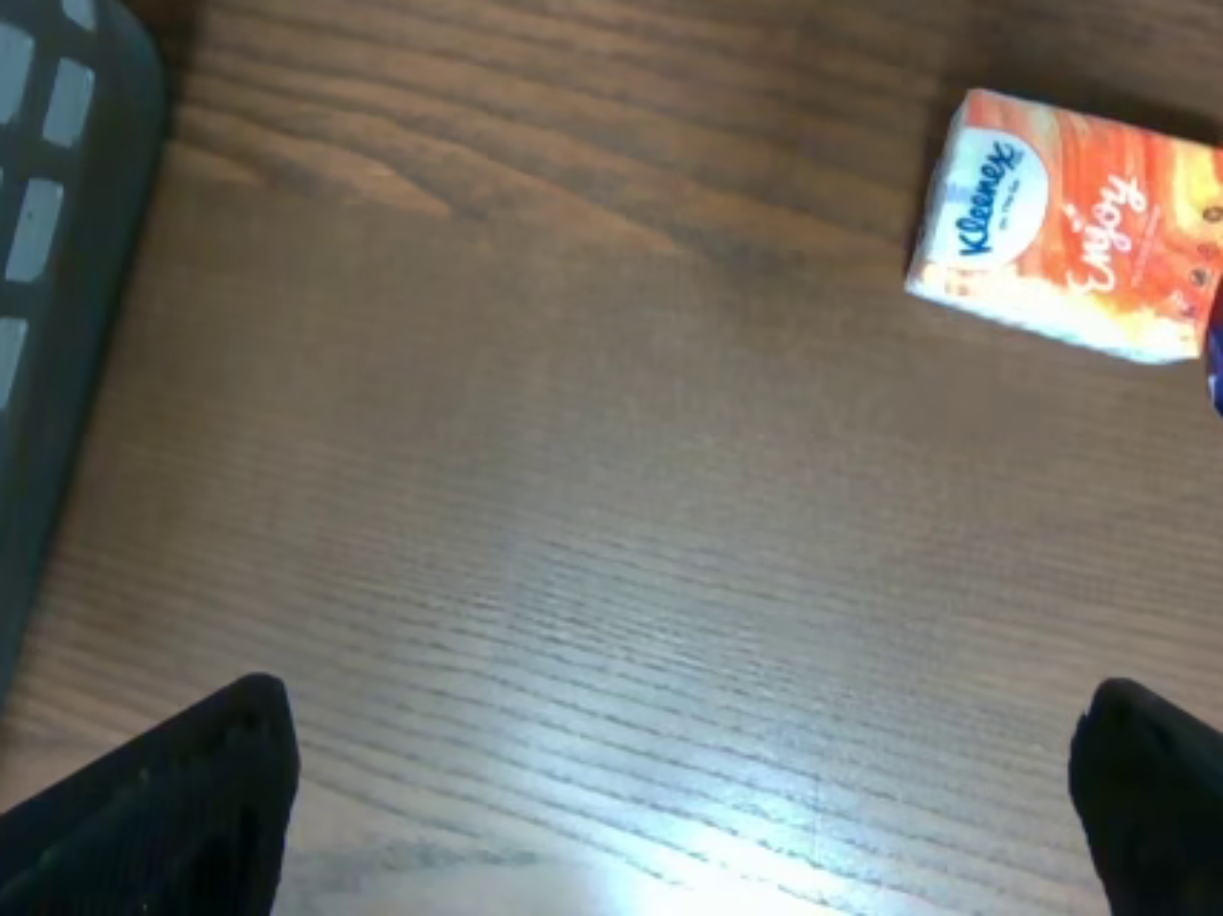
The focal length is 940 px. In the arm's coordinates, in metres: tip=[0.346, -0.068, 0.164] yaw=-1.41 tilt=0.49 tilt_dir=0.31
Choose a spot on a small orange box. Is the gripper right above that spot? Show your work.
Small orange box: pixel (1083, 208)
Spot straight below the gripper: (722, 534)
Offset right in the image ≈ 0.090 m
Offset up in the image ≈ 0.087 m
Image right, in the arm's axes = (cos(yaw), sin(yaw)) = (cos(-1.41), sin(-1.41)) = (0.160, -0.987)
Image up, in the arm's axes = (-sin(yaw), cos(yaw)) = (0.987, 0.160)
Move = offset right * image right + offset up * image up = 0.090 * (0.160, -0.987) + 0.087 * (0.987, 0.160) = (0.100, -0.075) m
Goal = tip + move = (0.346, -0.068) + (0.100, -0.075) = (0.446, -0.143) m
Distance to move = sqrt(0.100^2 + (-0.075)^2) = 0.125 m
Lined up (within 0.02 m)? 0.125 >= 0.02, so no
